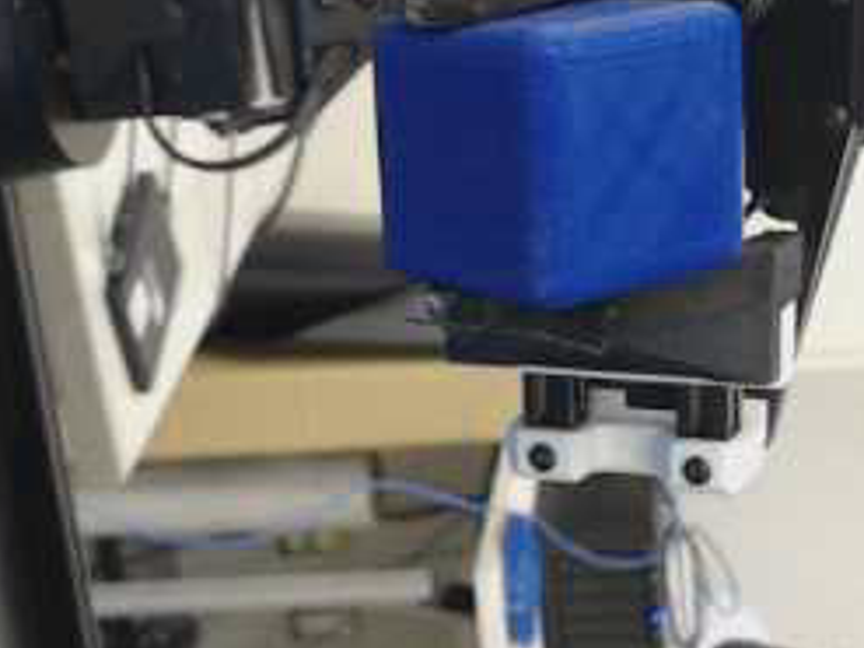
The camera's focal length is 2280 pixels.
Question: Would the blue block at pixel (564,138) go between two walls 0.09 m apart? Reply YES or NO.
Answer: YES

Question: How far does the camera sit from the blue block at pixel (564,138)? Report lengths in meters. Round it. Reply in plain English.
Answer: The distance from the camera to the blue block at pixel (564,138) is 0.32 m.

